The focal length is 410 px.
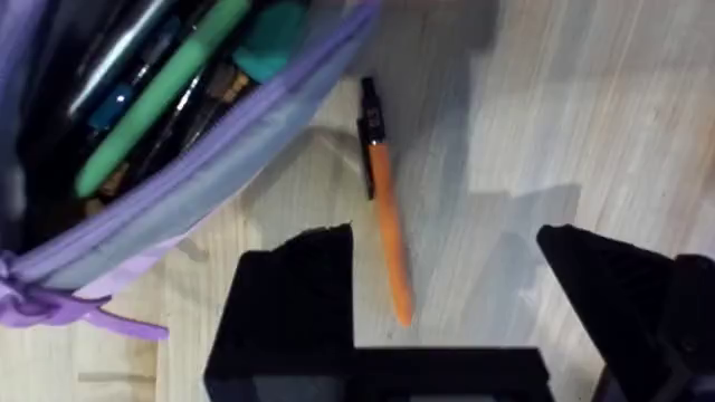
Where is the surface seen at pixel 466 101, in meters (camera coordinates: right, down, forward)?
(0.060, -0.056, 0.218)

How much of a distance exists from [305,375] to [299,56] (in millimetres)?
94

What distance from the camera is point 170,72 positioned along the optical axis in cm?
16.0

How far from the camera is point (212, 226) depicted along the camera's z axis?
0.748 feet

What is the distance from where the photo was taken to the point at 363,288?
245mm

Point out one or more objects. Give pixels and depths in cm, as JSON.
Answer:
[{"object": "orange pen", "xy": [387, 241], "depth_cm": 23.1}, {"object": "lavender bag", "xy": [212, 168], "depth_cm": 12.8}, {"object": "green pen", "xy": [156, 106], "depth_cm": 16.4}]

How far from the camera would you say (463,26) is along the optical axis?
20.8 cm

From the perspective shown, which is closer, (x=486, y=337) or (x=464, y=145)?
(x=464, y=145)

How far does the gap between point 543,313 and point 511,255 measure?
0.048m

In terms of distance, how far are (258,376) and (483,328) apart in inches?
7.16

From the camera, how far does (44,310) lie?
13.5 cm

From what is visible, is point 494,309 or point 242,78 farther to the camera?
point 494,309

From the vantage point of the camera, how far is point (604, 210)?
0.242 meters

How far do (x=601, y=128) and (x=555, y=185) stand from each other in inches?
1.54

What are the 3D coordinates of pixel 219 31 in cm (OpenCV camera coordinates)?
(-5.3, -6.8, 15.9)

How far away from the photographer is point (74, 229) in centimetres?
12.6

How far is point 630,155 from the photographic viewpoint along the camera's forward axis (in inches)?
9.19

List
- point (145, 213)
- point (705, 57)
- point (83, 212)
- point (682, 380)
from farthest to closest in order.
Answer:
point (705, 57)
point (83, 212)
point (145, 213)
point (682, 380)
